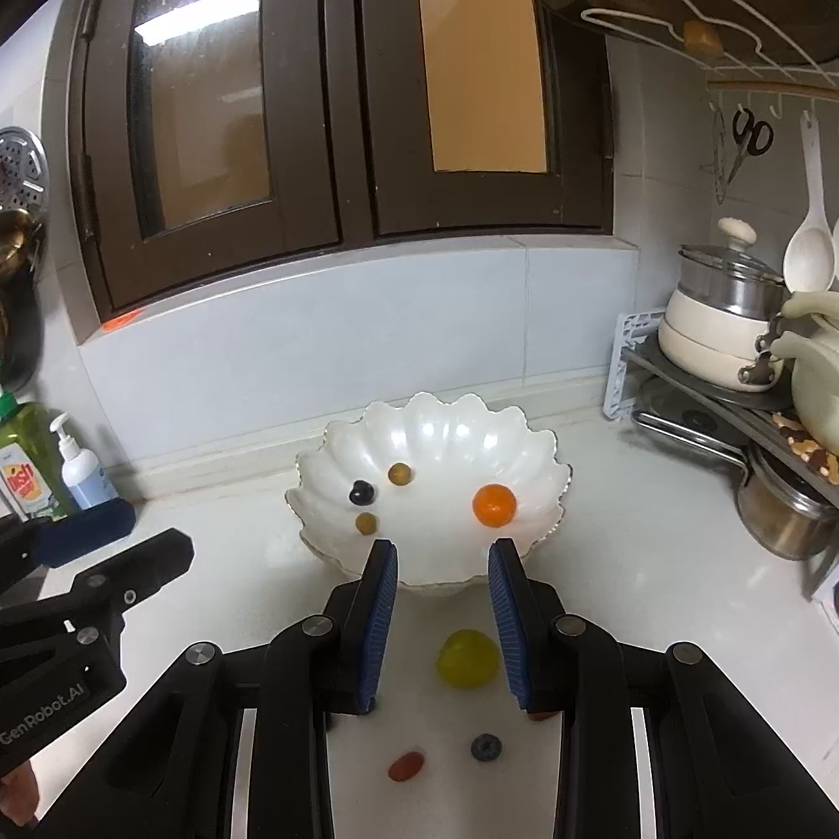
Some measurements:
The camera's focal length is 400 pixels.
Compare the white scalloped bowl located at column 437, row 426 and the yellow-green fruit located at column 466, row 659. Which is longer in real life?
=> The white scalloped bowl
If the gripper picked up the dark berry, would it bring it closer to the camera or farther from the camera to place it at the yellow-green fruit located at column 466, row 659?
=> Closer
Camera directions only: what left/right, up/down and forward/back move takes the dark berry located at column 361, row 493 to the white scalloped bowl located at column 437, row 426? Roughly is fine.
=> 8 centimetres to the right / 8 centimetres up / 7 centimetres forward
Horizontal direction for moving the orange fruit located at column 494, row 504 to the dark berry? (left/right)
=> Left
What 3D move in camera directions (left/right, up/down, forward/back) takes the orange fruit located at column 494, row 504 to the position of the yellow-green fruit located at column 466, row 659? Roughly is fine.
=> 3 centimetres to the left / 10 centimetres down / 13 centimetres back
